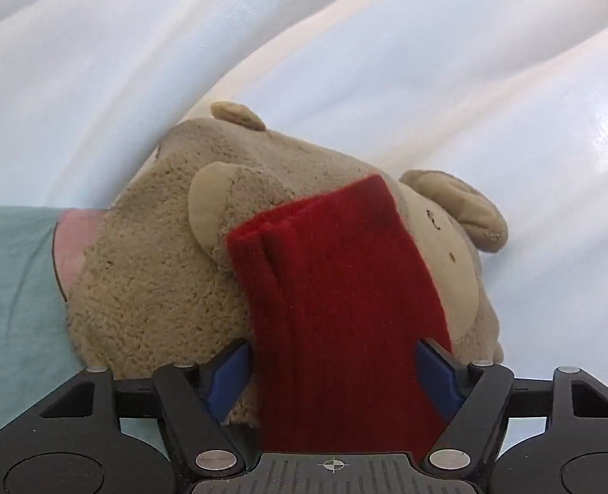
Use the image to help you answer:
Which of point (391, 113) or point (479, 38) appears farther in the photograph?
point (391, 113)

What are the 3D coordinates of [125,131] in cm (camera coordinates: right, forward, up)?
(-10.7, 21.4, 6.8)

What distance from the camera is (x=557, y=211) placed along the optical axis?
0.32m

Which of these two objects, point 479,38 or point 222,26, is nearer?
point 222,26

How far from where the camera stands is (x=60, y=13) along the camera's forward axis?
0.19 meters

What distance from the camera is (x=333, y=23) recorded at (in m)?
0.28

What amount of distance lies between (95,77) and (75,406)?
208 mm

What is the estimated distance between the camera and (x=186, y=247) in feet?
0.54

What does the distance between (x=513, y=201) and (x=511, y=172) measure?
2.9 centimetres

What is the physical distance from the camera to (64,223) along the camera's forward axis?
0.19 meters

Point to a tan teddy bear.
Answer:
(146,271)

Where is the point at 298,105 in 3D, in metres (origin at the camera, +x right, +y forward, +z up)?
(-0.005, 0.320, 0.118)

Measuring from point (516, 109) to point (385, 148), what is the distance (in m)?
0.14

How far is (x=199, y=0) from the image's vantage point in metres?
0.19

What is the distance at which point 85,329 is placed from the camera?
154 mm

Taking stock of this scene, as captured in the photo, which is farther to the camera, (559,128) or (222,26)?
(559,128)

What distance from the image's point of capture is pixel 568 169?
0.31 metres

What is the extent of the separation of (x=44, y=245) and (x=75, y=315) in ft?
0.15
